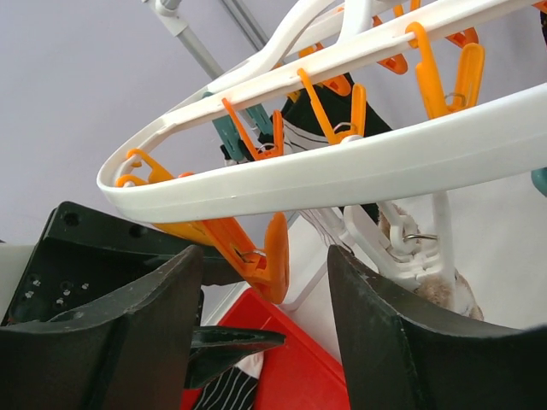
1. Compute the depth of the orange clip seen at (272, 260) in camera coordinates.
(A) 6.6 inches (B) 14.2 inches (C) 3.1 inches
(A) 6.6 inches
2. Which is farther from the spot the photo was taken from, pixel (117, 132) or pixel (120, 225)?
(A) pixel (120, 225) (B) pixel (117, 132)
(B) pixel (117, 132)
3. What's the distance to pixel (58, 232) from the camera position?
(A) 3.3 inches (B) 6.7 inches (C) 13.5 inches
(B) 6.7 inches
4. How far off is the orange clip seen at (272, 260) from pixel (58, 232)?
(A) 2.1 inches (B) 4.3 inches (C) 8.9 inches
(B) 4.3 inches
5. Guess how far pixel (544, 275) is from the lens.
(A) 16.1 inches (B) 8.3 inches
(A) 16.1 inches
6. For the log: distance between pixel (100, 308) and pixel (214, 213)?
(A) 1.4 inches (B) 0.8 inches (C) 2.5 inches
(C) 2.5 inches
